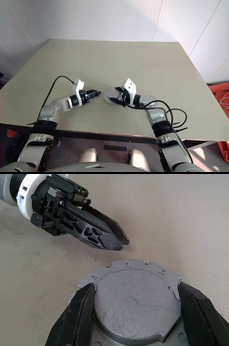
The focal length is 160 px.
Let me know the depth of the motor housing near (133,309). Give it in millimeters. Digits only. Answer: 92
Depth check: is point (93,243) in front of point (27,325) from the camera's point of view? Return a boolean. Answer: False
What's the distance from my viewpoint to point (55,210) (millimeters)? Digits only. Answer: 154
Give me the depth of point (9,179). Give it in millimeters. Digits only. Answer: 161
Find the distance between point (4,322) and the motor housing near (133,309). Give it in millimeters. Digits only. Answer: 115
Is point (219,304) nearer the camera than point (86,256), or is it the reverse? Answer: point (219,304)
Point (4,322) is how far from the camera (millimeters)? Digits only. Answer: 136
